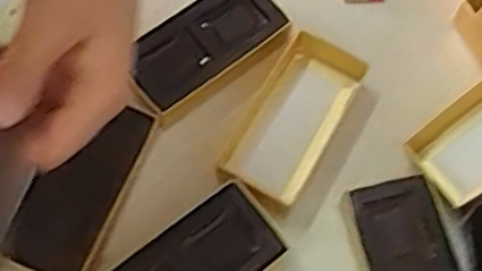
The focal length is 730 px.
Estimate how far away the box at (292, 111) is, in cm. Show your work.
Edge pixels: (345, 50), (259, 202)
Physical size ≈ 12.1 cm
Apparent size = sqrt((345 - 259)^2 + (202 - 50)^2) = 175 px
Distance = focal length * physical size / apparent size = 730 * 12.1 / 175 = 50.5 cm
